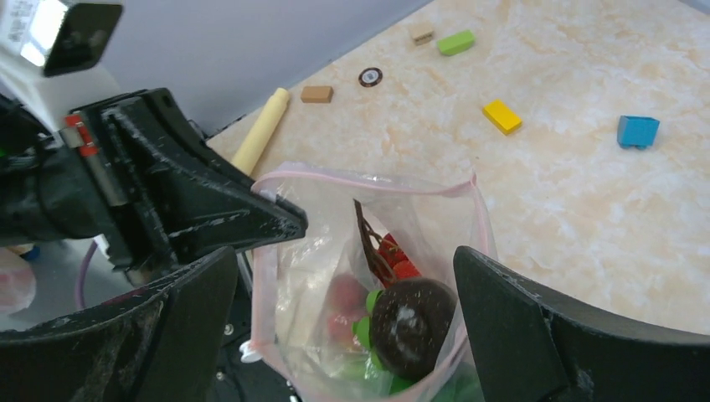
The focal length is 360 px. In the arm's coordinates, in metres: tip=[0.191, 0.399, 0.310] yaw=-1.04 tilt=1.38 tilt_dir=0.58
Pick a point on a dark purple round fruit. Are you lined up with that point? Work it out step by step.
Dark purple round fruit: at (415, 306)
Going straight down, the gripper lands at: (381, 301)
Gap right in the image ≈ 0.021 m
Gap up in the image ≈ -0.004 m
Image right, in the arm's axes = (cos(yaw), sin(yaw)) = (cos(-1.04), sin(-1.04)) = (0.506, -0.862)
Image up, in the arm's axes = (-sin(yaw), cos(yaw)) = (0.862, 0.506)
Move = gap right × image right + gap up × image up = 0.021 × (0.506, -0.862) + (-0.004) × (0.862, 0.506) = (0.007, -0.020) m
Target = tip + move = (0.191, 0.399) + (0.007, -0.020) = (0.198, 0.379) m
Distance to move = √(0.007² + (-0.020)²) = 0.021 m
Lined up (within 0.02 m)? 0.021 ≥ 0.02, so no
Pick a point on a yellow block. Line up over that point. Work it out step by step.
Yellow block: at (501, 116)
Going straight down, the gripper lands at: (381, 301)
Gap right in the image ≈ 0.142 m
Gap up in the image ≈ 0.279 m
Image right, in the arm's axes = (cos(yaw), sin(yaw)) = (cos(-1.04), sin(-1.04)) = (0.506, -0.862)
Image up, in the arm's axes = (-sin(yaw), cos(yaw)) = (0.862, 0.506)
Move = gap right × image right + gap up × image up = 0.142 × (0.506, -0.862) + 0.279 × (0.862, 0.506) = (0.312, 0.019) m
Target = tip + move = (0.191, 0.399) + (0.312, 0.019) = (0.503, 0.418) m
Distance to move = √(0.312² + 0.019²) = 0.313 m
Lined up before moving (within 0.02 m)? 0.313 ≥ 0.02, so no
